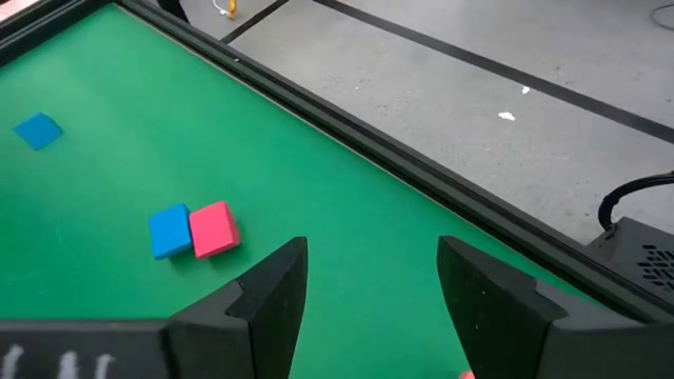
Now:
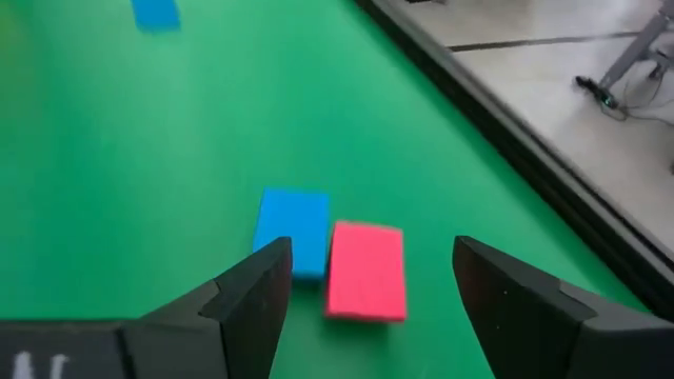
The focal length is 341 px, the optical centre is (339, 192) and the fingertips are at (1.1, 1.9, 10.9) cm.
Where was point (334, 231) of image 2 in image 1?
[189, 219]
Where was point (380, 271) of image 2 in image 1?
[216, 226]
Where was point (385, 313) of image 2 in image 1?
[223, 244]
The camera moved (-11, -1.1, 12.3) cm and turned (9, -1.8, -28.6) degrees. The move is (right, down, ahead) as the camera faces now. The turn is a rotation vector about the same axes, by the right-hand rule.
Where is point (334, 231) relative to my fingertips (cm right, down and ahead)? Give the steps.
In image 1: (189, 219)
Lens distortion: small
Corrected for the turn = (189, 219) rotated by (-9, 1.8, 28.6) degrees = (192, 198)
Disparity in x = 192 − 334 = -142 px
Pixels from centre = 192 − 339 = -147 px
Depth = (focal length × move right − pixels from centre × move ahead) ÷ disparity = (341 × (-11) − (-147) × 12.3) ÷ (-142) = (-3751 − (-1808.1)) ÷ (-142) = -1942.9 ÷ (-142) = 13.7 cm
Right of the camera = (x − centre x) × depth ÷ focal length = (334 − 339) × 13.7 ÷ 341 = -0.2 cm
Down from the camera = (y − centre y) × depth ÷ focal length = (231 − 192) × 13.7 ÷ 341 = 1.6 cm
From the fingertips = (right, down, depth) − fingertips = (-0.2, 1.6, 13.7) − (1.1, 1.9, 10.9) = (-1.3, -0.3, 2.8) cm
Is that point where the fingertips would close? no
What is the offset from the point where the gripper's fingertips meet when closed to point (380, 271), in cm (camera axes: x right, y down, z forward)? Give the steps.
In image 1: (216, 226)
Lens distortion: small
Corrected for the turn = (216, 226) rotated by (-9, 1.8, 28.6) degrees = (212, 217)
Disparity in x = 212 − 380 = -168 px
Pixels from centre = 212 − 339 = -127 px
Depth = (focal length × move right − pixels from centre × move ahead) ÷ disparity = (341 × (-11) − (-127) × 12.3) ÷ (-168) = (-3751 − (-1562.1)) ÷ (-168) = -2188.9 ÷ (-168) = 13.0 cm
Right of the camera = (x − centre x) × depth ÷ focal length = (380 − 339) × 13.0 ÷ 341 = 1.6 cm
Down from the camera = (y − centre y) × depth ÷ focal length = (271 − 192) × 13.0 ÷ 341 = 3.0 cm
From the fingertips = (right, down, depth) − fingertips = (1.6, 3.0, 13.0) − (1.1, 1.9, 10.9) = (0.5, 1.1, 2.1) cm
Is that point where the fingertips would close? no
